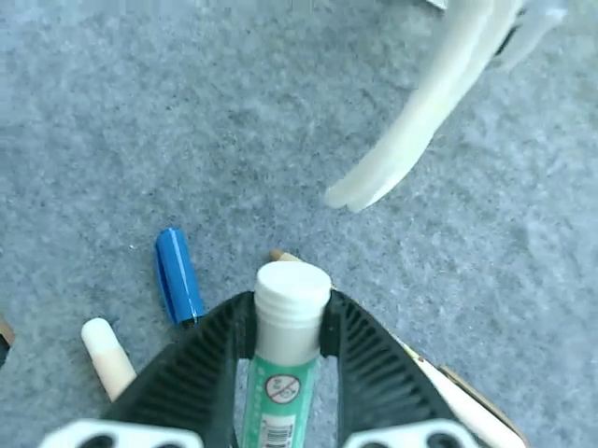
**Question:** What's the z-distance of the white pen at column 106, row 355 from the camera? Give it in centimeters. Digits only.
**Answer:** 16.7

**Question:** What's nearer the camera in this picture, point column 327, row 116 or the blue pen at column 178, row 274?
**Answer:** blue pen at column 178, row 274

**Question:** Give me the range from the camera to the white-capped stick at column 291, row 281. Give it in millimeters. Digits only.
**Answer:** 116

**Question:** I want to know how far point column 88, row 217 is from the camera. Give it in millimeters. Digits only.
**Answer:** 191

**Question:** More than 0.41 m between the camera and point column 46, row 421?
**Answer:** No.

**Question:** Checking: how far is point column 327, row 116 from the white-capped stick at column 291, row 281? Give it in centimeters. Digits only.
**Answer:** 11.5

